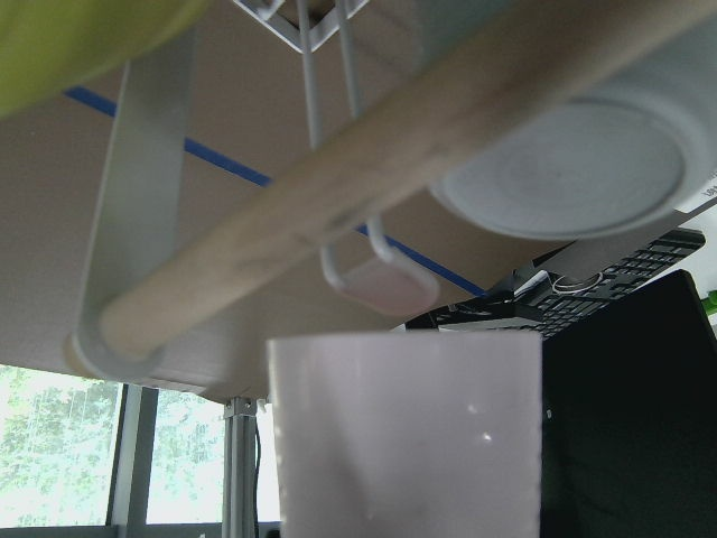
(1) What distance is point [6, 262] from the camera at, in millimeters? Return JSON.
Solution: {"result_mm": 377}
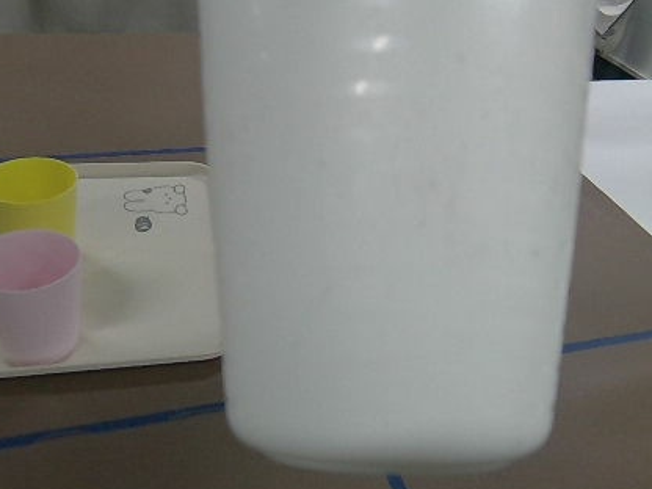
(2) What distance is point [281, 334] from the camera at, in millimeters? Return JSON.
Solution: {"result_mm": 134}
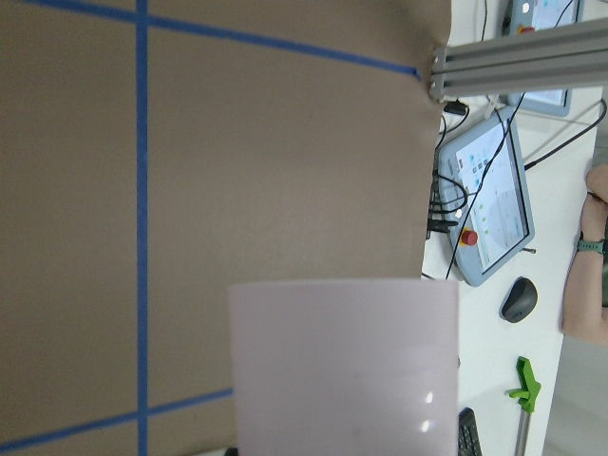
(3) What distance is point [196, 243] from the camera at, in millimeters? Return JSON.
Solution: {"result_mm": 455}
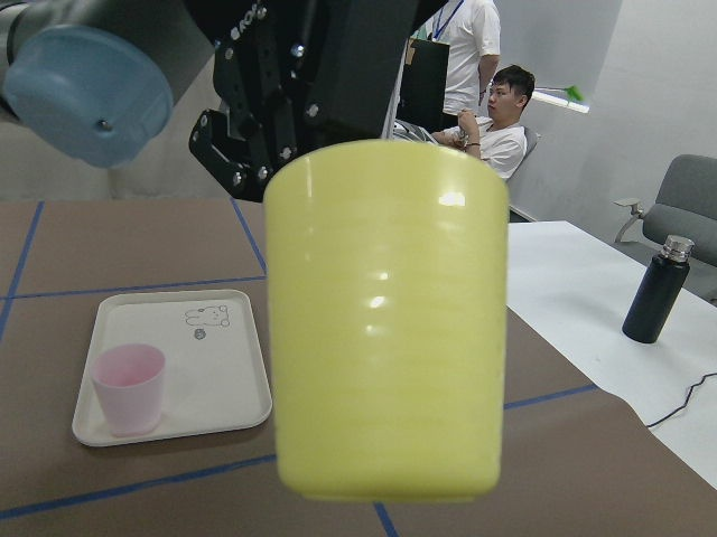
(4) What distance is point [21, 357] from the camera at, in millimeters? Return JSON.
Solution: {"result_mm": 673}
